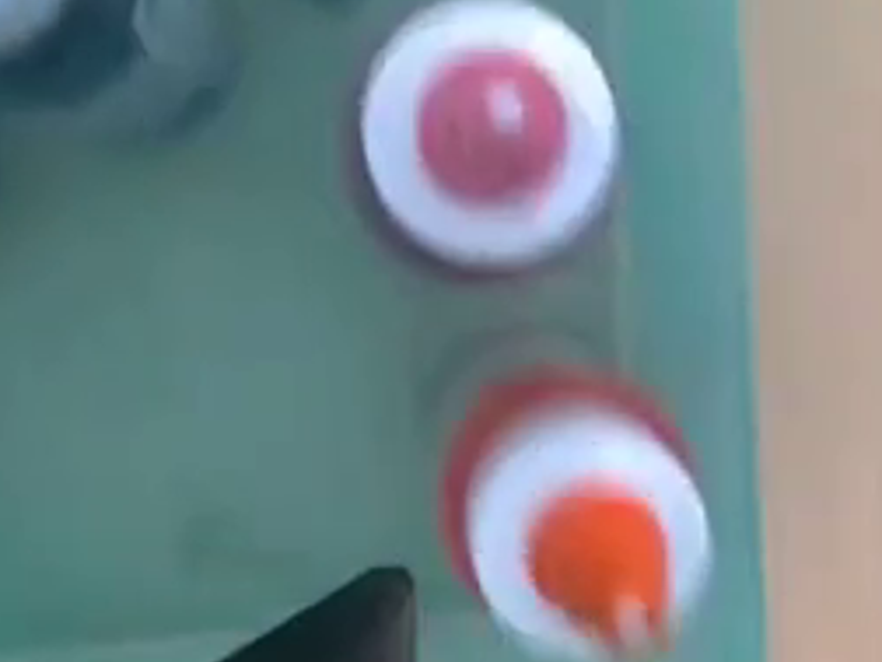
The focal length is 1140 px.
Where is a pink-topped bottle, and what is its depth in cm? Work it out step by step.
Pixel: (488, 138)
Opposite edges: (358, 136), (617, 136)
Apparent size = 617 - 358 = 259 px
Physical size: about 2.9 cm
Distance from the camera = focal length * physical size / apparent size = 1140 * 2.9 / 259 = 12.8 cm
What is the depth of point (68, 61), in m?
0.132
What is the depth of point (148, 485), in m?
0.219
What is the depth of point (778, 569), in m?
0.239
